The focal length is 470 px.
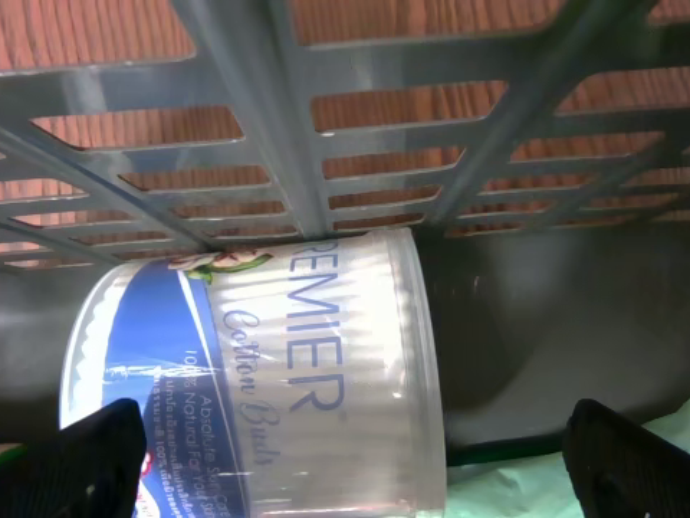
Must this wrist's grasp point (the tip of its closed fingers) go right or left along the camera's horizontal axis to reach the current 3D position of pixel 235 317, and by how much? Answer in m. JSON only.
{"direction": "left", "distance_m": 0.025}

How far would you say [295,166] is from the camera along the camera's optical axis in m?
0.08

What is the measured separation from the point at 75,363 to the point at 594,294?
171 millimetres

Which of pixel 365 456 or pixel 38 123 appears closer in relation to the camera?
pixel 38 123

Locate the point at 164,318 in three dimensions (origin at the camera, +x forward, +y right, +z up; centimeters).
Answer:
(10.8, -4.2, -1.4)

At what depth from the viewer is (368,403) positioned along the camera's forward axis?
3.96 inches

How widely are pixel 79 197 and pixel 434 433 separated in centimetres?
8.8

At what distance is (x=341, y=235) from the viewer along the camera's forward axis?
139 millimetres

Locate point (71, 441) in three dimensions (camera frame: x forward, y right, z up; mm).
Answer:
(74, -43, -29)

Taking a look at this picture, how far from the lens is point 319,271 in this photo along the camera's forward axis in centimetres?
11.3

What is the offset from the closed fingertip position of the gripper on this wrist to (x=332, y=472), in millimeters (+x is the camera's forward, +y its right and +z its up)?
(7, -3, -13)

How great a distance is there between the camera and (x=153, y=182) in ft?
0.29

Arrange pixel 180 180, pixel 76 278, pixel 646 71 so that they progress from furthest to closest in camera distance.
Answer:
1. pixel 76 278
2. pixel 180 180
3. pixel 646 71

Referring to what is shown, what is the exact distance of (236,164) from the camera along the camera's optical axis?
8.0 cm

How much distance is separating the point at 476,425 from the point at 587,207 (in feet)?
0.29

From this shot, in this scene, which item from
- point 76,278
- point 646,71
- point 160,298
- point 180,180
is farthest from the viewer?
point 76,278

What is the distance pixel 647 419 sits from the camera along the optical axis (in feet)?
0.56

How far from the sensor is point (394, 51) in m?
0.05

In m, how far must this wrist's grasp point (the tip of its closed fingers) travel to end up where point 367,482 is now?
0.02

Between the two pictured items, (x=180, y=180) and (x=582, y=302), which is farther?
(x=582, y=302)

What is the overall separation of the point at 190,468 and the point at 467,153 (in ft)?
0.28

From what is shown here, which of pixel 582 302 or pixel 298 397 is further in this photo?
pixel 582 302

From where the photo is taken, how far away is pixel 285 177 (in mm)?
88

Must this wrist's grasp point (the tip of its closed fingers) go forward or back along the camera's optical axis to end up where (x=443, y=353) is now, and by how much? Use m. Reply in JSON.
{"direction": "forward", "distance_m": 0.080}

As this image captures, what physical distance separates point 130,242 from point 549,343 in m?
0.15

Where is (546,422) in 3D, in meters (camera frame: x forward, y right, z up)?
(0.172, 0.075, -0.061)

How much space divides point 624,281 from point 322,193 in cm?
13.6
